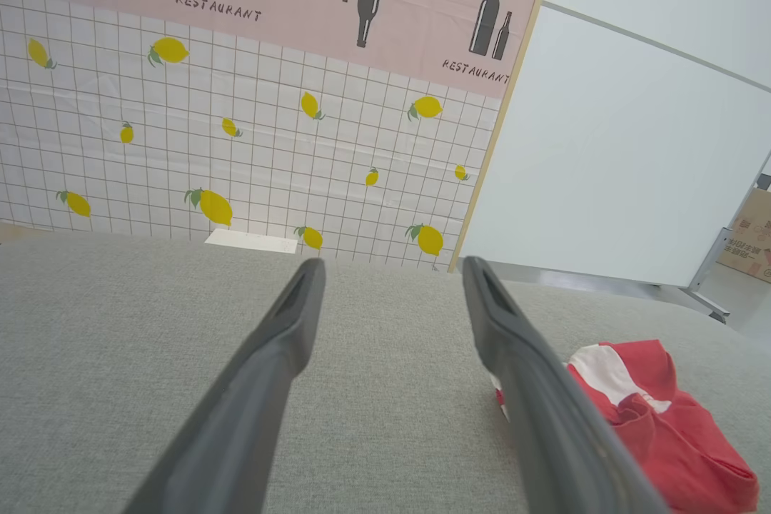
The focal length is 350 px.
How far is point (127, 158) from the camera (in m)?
0.819
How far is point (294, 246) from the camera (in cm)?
92.6
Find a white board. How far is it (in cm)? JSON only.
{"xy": [639, 136], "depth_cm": 108.7}
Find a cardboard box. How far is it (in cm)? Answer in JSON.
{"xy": [766, 229], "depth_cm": 185.0}
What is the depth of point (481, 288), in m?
0.092
